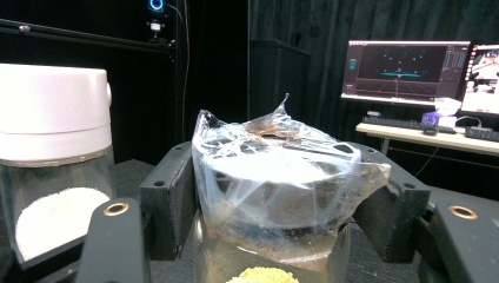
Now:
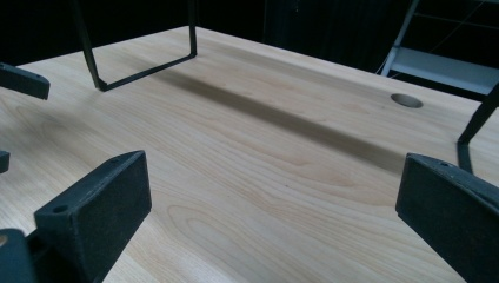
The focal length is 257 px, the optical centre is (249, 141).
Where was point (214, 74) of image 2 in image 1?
out of view
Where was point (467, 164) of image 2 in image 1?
out of view
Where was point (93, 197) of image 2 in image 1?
on the gripper
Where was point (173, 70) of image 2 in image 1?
out of view
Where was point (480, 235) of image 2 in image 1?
on the gripper
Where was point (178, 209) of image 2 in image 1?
out of view
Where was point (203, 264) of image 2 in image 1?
out of view
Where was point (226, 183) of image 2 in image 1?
out of view
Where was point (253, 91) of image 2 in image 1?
out of view
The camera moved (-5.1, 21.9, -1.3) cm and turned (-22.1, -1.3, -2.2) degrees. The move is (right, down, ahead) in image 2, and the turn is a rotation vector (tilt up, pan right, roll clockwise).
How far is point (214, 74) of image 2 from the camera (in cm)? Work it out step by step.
In image 1: out of view, so can't triangulate
Depth ≈ 43.6 cm
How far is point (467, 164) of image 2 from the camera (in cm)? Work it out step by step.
In image 1: out of view, so can't triangulate
Depth ≈ 28.9 cm
